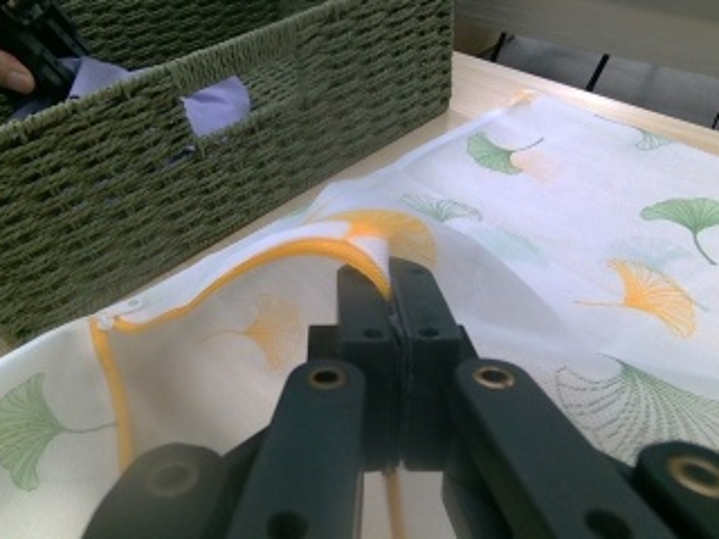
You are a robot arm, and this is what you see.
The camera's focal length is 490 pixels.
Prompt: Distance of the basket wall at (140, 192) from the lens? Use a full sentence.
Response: Relative to the camera, the basket wall at (140, 192) sits at a depth of 28.0 centimeters.

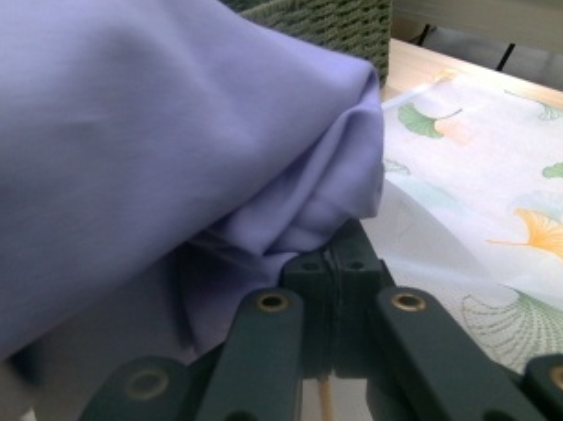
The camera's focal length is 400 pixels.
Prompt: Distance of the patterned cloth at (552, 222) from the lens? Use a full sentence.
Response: Relative to the camera, the patterned cloth at (552, 222) sits at a depth of 26.7 centimeters.

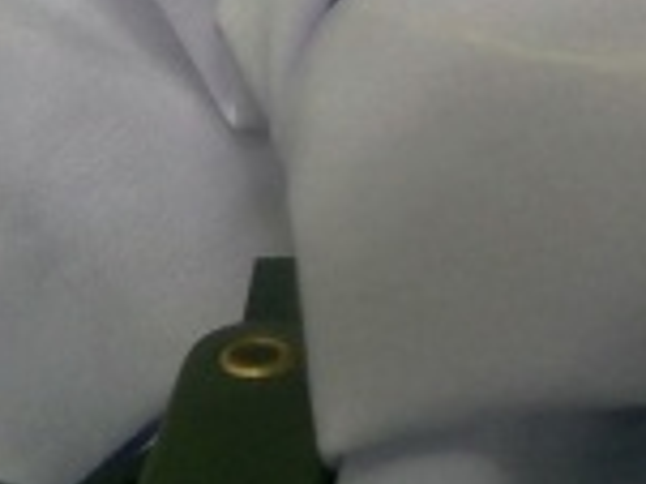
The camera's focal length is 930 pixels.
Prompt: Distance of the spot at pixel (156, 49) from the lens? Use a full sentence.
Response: Relative to the camera, the spot at pixel (156, 49) sits at a depth of 12.4 centimeters.

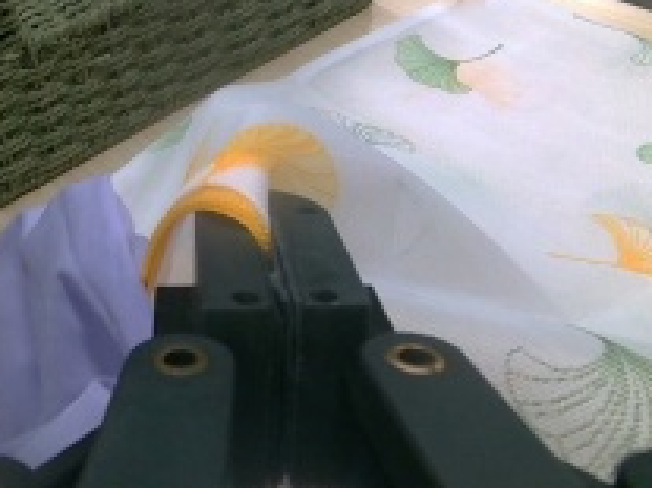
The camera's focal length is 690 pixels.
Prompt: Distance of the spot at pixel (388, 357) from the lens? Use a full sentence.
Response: Relative to the camera, the spot at pixel (388, 357) sits at a depth of 7.2 centimeters.

